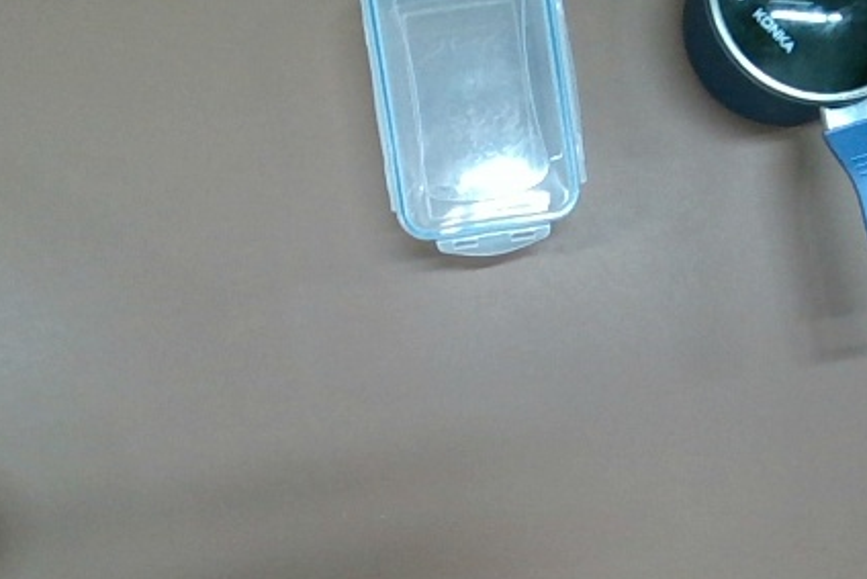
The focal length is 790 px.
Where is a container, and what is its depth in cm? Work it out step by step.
Location: (467, 35)
Endpoints: (377, 107), (574, 79)
Apparent span = √((574 - 377)² + (107 - 79)²) = 199 px
Actual span ≈ 14.2 cm
Distance from the camera = focal length · actual span / apparent span = 790 · 14.2 / 199 = 56.4 cm
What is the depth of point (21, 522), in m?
0.649
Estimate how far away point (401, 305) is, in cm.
63.0
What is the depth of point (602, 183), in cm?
62.1
